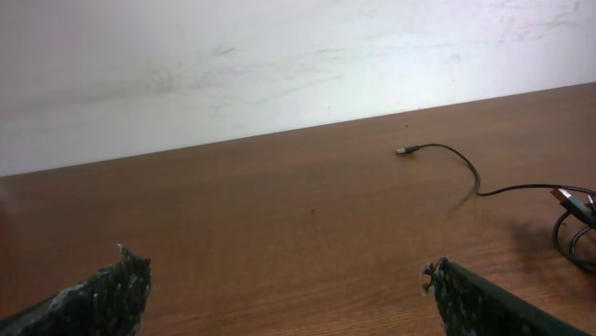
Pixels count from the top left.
Distance from the jaw tips to the plug at pixel 405,150 along the approach axis? In m, please. Leave out the unit.
0.389

In this wrist-cam shot, is the plug at pixel 405,150 right of the fingers? Yes or no?
Yes

